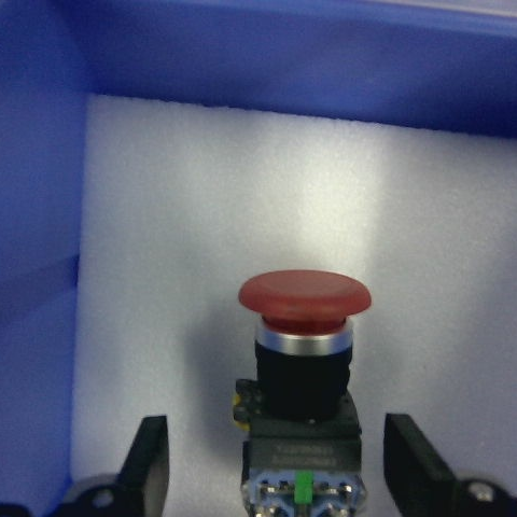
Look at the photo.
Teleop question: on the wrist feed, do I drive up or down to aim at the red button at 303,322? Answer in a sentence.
That's a move up.
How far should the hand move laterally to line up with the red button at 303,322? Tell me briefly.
Something like 0.7 cm right.
